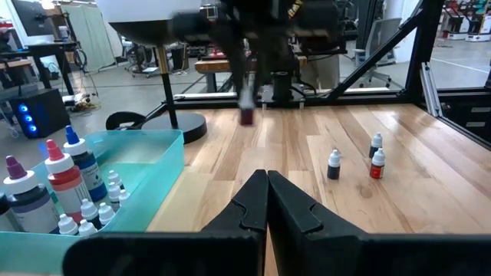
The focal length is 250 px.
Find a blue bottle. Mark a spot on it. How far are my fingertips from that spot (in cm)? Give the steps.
Where the fingertips would meet: pixel (270, 183), depth ~ 11.0 cm
Blue bottle: pixel (75, 146), depth ~ 34.6 cm
Forward = object depth - fingertip depth = 34.6 - 11.0 = 23.6 cm
Right of the fingertips ~ -25.2 cm
Down from the fingertips ~ -1.1 cm
Distance = sqrt(forward**2 + right**2 + down**2) = sqrt(23.6**2 + (-25.2)**2 + (-1.1)**2) = 34.5 cm
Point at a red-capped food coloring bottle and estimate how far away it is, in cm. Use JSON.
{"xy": [65, 179], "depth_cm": 31.0}
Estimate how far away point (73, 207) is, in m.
0.323
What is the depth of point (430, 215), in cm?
31.4
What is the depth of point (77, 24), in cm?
415.4
